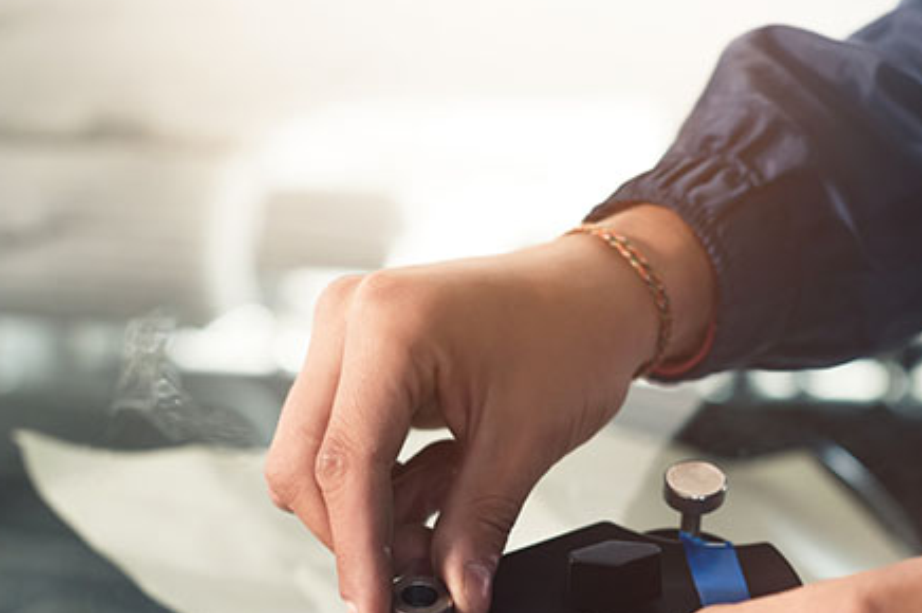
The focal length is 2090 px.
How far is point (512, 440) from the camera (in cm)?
63.9
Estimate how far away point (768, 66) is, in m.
0.72
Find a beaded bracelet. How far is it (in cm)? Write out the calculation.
Pixel: (648, 284)
Edge pixels: (601, 225), (669, 347)
Span in the image = √((669 − 601)² + (347 − 225)²) = 140 px
Real span ≈ 4.6 cm
Distance = focal length × real span ÷ span in the image = 2090 × 4.6 ÷ 140 = 68.7 cm
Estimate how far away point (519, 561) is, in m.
0.61
